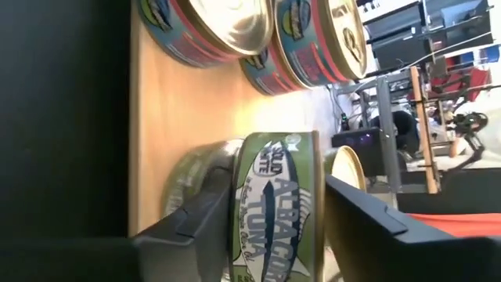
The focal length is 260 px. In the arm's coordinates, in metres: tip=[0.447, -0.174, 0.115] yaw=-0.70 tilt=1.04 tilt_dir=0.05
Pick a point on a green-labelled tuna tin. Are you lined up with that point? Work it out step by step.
Green-labelled tuna tin: at (274, 204)
Where the gripper would land, going straight down: (142, 195)
Gap right in the image ≈ -0.019 m (as if seen from straight overhead; perspective puts the point's pixel right of the landing spot)
Gap up in the image ≈ -0.009 m
Image right, in the arm's axes = (cos(yaw), sin(yaw)) = (cos(-0.70), sin(-0.70)) = (0.765, -0.644)
Image up, in the arm's axes = (-sin(yaw), cos(yaw)) = (0.644, 0.765)
Move = gap right * image right + gap up * image up = -0.019 * (0.765, -0.644) + (-0.009) * (0.644, 0.765) = (-0.020, 0.005) m
Target = tip + move = (0.447, -0.174) + (-0.020, 0.005) = (0.427, -0.169) m
Distance to move = sqrt((-0.020)^2 + 0.005^2) = 0.021 m
Lined up (within 0.02 m)? 0.021 >= 0.02, so no
